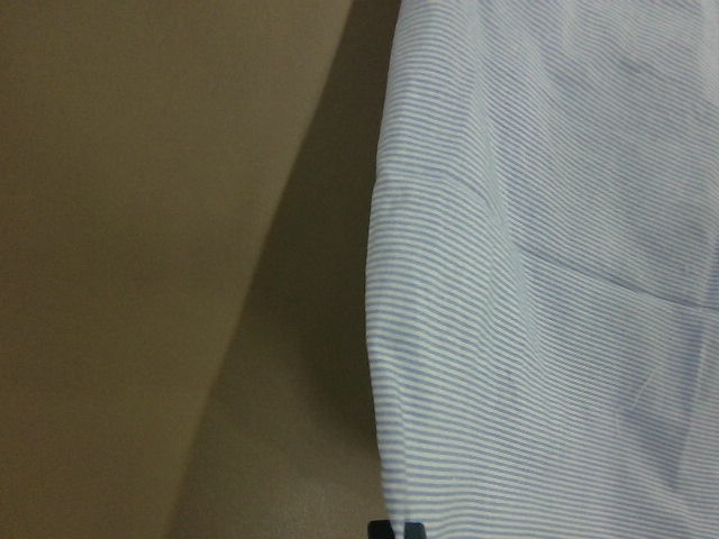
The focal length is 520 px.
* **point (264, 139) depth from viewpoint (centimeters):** 22
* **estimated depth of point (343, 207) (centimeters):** 23
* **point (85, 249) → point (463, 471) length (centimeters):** 17
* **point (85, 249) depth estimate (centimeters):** 20
